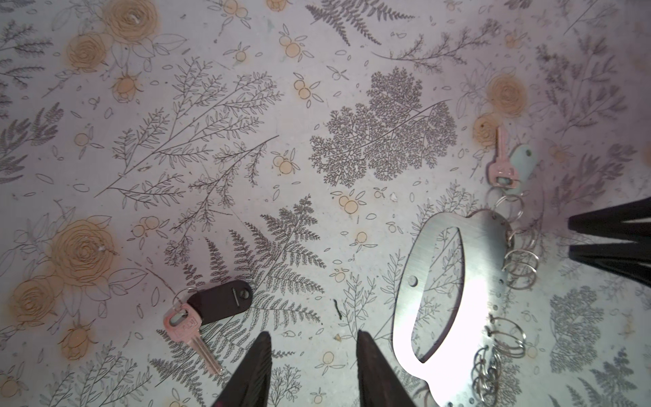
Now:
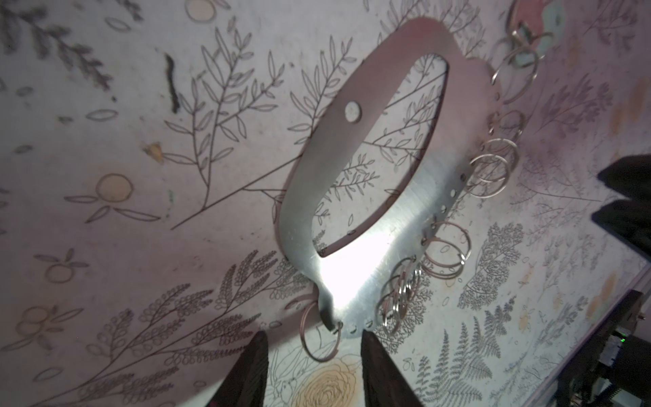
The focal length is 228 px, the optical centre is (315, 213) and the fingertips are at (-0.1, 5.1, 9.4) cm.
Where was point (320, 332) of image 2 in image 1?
out of view
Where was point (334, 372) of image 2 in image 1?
out of view
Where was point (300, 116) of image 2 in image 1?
[388, 295]
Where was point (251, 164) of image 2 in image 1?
[373, 327]
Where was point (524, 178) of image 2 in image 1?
[565, 252]
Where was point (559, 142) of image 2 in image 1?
[588, 210]
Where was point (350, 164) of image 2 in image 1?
[420, 305]
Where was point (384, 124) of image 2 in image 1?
[432, 276]
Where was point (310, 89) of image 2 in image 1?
[388, 281]
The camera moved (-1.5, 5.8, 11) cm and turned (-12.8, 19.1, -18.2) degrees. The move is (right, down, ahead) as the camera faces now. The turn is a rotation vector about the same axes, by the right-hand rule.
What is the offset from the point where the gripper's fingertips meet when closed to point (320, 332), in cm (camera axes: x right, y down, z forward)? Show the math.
In image 1: out of view, so can't triangulate
Depth ≈ 11.0 cm
Right of the camera ≈ 0.2 cm
Down from the camera ≈ 5.3 cm
From the fingertips = (right, down, depth) - fingertips = (0.2, 5.3, 11.0) - (-0.1, 5.1, 9.4) = (0.3, 0.2, 1.6) cm
Between the fingers? maybe
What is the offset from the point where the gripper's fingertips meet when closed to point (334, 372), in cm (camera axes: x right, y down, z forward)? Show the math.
In image 1: out of view, so can't triangulate
Depth ≈ 11.9 cm
Right of the camera ≈ 1.0 cm
Down from the camera ≈ 7.8 cm
From the fingertips = (right, down, depth) - fingertips = (1.0, 7.8, 11.9) - (-0.1, 5.1, 9.4) = (1.1, 2.7, 2.5) cm
Between the fingers? no
